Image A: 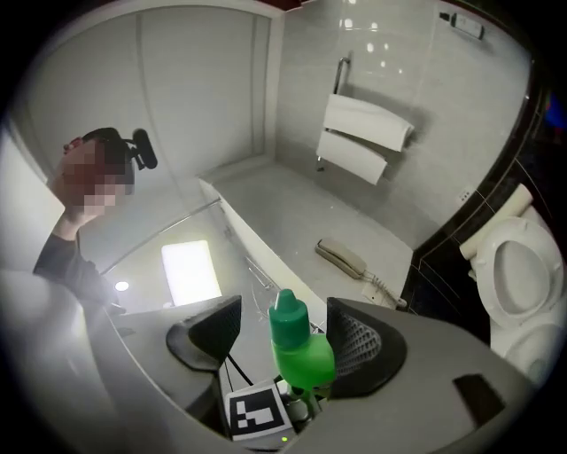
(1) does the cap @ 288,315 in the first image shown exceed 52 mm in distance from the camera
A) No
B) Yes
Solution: B
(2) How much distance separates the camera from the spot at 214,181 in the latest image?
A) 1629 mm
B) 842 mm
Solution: B
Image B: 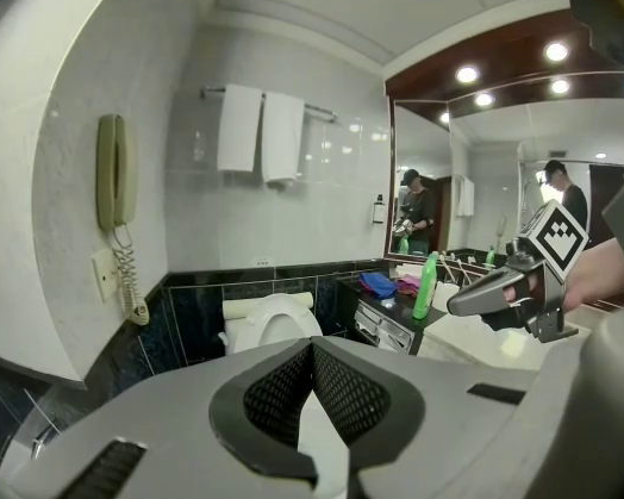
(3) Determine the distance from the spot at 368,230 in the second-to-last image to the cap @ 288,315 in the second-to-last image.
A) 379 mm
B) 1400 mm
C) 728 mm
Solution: C
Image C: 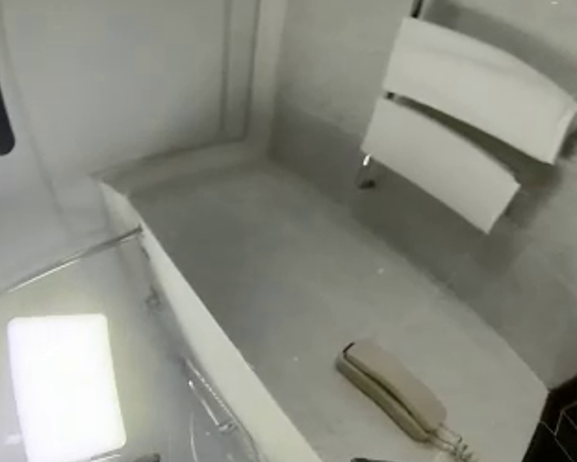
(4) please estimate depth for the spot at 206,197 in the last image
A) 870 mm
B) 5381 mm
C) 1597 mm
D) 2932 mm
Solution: A
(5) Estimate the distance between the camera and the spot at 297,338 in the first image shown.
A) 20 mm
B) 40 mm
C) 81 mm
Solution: C
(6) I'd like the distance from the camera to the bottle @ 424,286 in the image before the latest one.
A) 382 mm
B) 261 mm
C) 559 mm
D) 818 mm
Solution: C
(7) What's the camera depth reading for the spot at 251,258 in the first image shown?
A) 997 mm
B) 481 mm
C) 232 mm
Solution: A
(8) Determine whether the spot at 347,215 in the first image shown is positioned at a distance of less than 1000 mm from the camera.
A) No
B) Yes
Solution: B
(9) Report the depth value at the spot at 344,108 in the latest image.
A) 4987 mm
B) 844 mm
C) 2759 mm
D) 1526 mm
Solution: B
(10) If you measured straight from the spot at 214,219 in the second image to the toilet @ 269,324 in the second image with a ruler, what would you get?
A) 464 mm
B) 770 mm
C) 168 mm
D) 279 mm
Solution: A
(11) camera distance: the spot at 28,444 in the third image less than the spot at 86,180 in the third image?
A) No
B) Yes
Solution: B
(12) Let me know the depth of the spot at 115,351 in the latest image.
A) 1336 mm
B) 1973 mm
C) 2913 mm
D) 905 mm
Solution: D
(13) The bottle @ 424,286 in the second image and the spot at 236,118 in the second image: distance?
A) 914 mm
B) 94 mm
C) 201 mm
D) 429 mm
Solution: A
